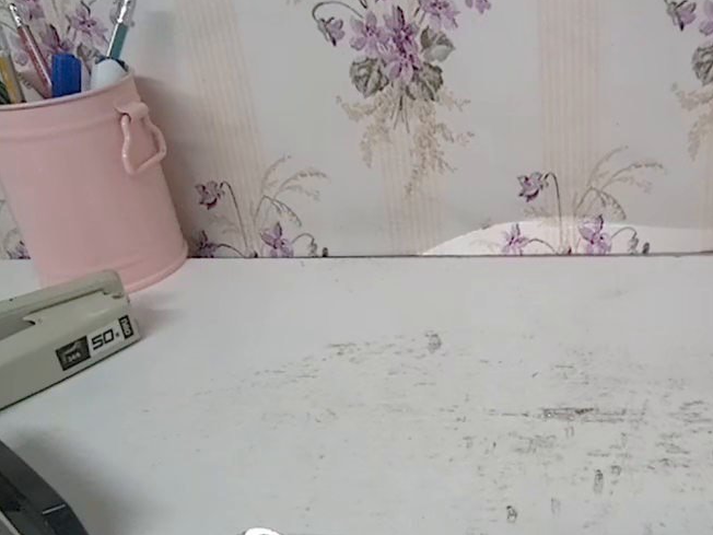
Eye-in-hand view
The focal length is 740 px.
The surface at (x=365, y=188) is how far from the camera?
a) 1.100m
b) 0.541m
b)
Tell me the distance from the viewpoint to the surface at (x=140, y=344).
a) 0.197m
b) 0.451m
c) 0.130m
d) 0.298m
b)
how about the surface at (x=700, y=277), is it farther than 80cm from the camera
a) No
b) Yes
a)
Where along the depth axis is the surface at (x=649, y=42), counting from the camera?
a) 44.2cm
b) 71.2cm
a)
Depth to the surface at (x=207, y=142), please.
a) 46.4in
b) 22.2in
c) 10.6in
b)
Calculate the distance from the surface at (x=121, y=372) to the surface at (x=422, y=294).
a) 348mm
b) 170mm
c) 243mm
b)
